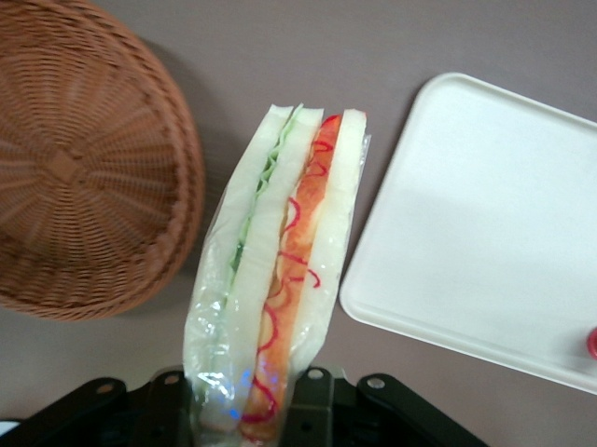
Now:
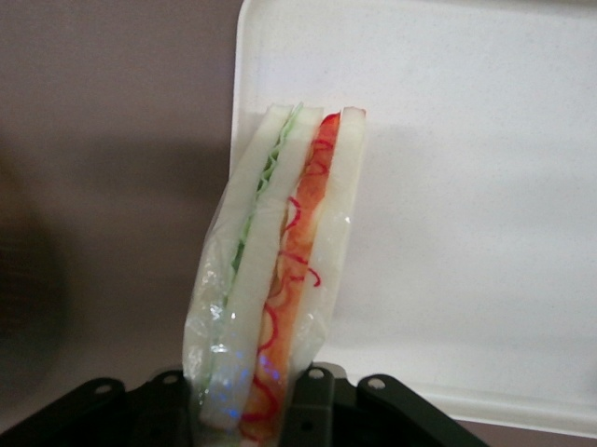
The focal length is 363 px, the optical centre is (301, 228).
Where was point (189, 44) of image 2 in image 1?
[382, 97]
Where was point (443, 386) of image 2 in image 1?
[470, 336]
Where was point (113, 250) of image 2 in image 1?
hidden
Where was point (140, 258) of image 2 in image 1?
hidden
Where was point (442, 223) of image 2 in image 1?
[495, 231]
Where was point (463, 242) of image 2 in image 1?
[504, 245]
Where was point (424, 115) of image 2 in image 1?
[501, 166]
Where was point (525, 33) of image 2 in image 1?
[563, 136]
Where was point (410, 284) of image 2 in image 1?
[467, 265]
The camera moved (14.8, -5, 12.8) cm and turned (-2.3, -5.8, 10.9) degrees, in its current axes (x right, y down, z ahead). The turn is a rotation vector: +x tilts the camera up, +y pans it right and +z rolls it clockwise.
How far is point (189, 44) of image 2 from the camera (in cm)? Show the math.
Match in image 1: (382, 97)
Lens distortion: small
With the camera's turn undone = (382, 97) rotated by (2.3, 5.8, -10.9) degrees = (394, 60)
Parallax in x = 394 - 189 = 205 px
Pixels from centre = 394 - 301 = 93 px
Depth = (focal length * move right - pixels from centre * move ahead) / parallax = (363 * 14.8 - 93 * 12.8) / 205 = (5372.4 - 1190.4) / 205 = 4182 / 205 = 20.4 cm
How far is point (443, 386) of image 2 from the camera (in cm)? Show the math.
Match in image 1: (470, 336)
Lens distortion: small
With the camera's turn undone = (470, 336) rotated by (2.3, 5.8, -10.9) degrees = (532, 287)
Parallax in y = 287 - 386 = -99 px
Pixels from centre = 287 - 228 = 59 px
Depth = (focal length * move down - pixels from centre * move ahead) / parallax = (363 * (-5) - 59 * 12.8) / (-99) = (-1815 - 755.2) / (-99) = -2570.2 / (-99) = 26.0 cm
